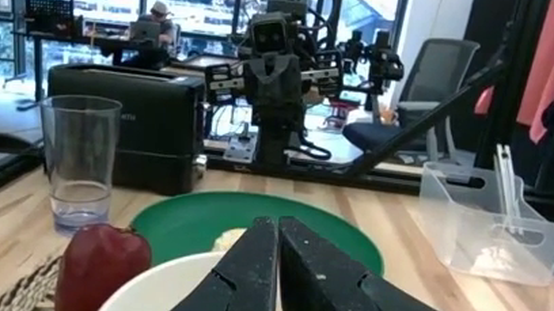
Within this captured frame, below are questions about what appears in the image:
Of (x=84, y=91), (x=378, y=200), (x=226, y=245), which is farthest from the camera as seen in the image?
(x=378, y=200)

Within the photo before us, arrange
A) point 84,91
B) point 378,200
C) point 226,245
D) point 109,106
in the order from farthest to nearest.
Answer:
1. point 378,200
2. point 84,91
3. point 109,106
4. point 226,245

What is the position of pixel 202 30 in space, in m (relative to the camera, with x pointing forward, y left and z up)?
(4.375, 0.750, 1.252)

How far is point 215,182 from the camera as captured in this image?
0.707 metres

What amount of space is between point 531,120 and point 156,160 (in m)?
3.778

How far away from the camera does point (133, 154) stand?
61.6 cm

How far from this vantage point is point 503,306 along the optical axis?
48.1cm

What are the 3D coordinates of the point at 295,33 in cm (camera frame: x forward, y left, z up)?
(60.8, -2.3, 16.7)

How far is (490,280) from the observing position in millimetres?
530

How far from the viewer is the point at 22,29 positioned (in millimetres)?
4111

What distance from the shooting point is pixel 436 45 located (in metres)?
2.850

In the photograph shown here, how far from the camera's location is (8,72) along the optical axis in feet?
14.367

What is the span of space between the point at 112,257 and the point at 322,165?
21.34 inches

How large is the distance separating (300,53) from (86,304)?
0.451 metres

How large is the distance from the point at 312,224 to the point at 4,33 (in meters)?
4.908

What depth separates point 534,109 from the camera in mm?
3620

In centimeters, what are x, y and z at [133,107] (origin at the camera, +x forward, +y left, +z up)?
(59.7, 20.0, 6.6)

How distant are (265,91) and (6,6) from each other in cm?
480.5

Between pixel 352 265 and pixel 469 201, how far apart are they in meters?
0.713

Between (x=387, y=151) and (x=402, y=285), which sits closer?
(x=402, y=285)

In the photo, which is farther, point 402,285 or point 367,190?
point 367,190

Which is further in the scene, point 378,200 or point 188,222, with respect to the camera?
point 378,200

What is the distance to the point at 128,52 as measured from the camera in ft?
13.223
